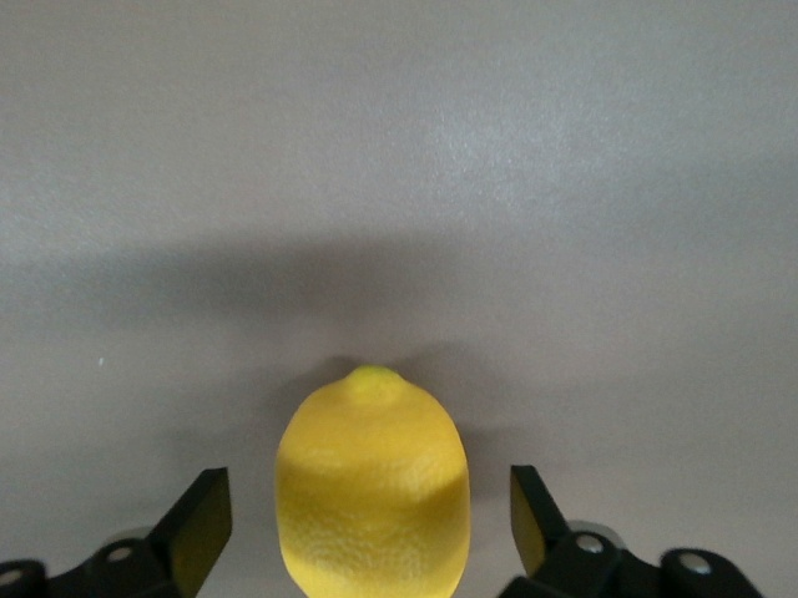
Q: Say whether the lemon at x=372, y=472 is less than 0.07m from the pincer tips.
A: yes
